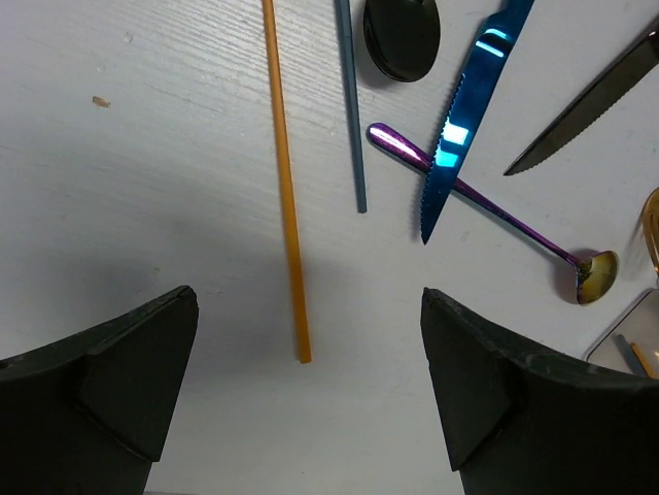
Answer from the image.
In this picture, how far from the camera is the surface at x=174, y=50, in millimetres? roughly 174 mm
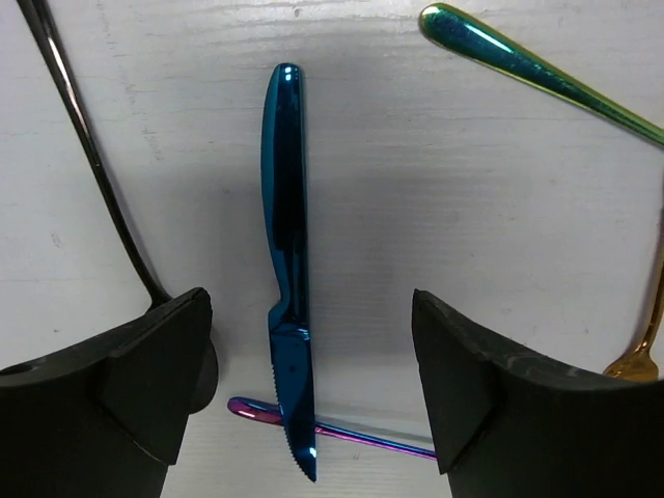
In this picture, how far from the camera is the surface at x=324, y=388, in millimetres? roughly 209 mm
